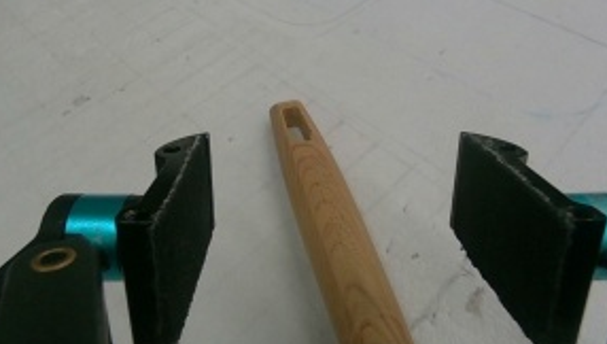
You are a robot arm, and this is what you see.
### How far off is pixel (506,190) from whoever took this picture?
8.5 cm.

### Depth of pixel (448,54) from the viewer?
24.0 cm.

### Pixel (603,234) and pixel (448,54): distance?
18.6 cm.

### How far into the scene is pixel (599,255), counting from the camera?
7.5 cm.

